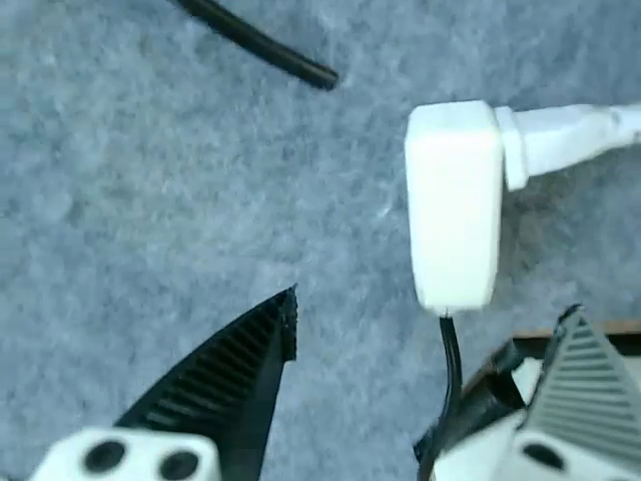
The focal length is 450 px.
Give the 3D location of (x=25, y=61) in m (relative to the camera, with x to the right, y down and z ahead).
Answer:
(-0.076, -0.046, 0.116)

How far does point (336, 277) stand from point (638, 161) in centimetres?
9.7

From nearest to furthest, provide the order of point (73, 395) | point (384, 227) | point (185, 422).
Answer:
point (185, 422) < point (384, 227) < point (73, 395)

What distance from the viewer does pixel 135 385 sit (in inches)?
6.79

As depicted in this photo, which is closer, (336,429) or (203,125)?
(203,125)

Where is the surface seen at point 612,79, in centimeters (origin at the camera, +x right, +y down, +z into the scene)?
(7.9, -4.4, 12.3)

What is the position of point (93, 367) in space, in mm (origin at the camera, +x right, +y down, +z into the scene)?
(-84, 46, 168)

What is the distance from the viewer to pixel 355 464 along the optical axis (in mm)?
197

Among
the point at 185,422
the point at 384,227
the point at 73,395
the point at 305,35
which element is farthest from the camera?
the point at 73,395

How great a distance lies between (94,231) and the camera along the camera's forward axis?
5.53 inches

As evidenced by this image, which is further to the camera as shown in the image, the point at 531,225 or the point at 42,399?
the point at 42,399

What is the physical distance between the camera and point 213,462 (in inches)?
2.90

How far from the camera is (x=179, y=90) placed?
0.121m

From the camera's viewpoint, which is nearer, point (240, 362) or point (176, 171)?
point (240, 362)

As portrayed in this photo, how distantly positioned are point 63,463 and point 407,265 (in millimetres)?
107

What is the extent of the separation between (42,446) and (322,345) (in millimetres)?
129

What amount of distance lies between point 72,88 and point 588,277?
0.167 metres

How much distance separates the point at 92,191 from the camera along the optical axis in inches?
5.28

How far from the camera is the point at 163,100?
12.2 cm

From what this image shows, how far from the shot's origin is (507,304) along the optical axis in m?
0.156

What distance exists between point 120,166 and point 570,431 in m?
0.125

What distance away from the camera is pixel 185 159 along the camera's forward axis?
0.130 m

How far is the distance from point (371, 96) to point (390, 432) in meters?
0.135
